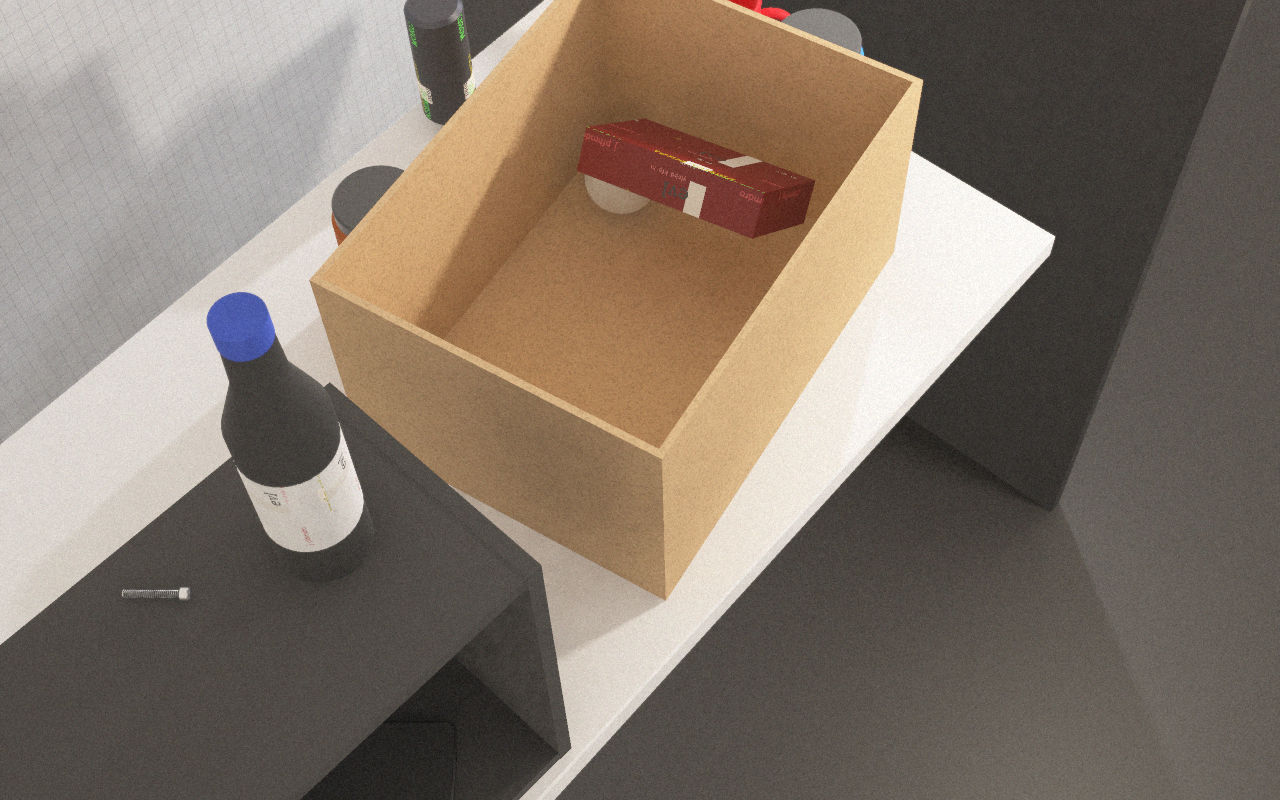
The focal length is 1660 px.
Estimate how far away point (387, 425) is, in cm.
134.6
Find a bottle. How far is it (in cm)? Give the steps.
Position in the image: (288, 447)
Edge pixels: (233, 459), (335, 413)
Apparent span = √((335 - 233)² + (459 - 413)²) = 112 px
Physical span ≈ 5.8 cm
Distance from the camera = focal length · physical span / apparent span = 1660 · 5.8 / 112 = 86.0 cm
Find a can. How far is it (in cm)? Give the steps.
Position in the image: (440, 55)
Edge pixels: (414, 64), (470, 55)
Apparent span = √((470 - 414)² + (64 - 55)²) = 57 px
Physical span ≈ 5.2 cm
Distance from the camera = focal length · physical span / apparent span = 1660 · 5.2 / 57 = 151.4 cm
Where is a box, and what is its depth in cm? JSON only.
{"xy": [696, 176], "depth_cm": 133.3}
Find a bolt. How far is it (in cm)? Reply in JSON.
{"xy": [179, 594], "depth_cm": 98.0}
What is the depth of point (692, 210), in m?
1.341
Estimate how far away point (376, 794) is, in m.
1.210
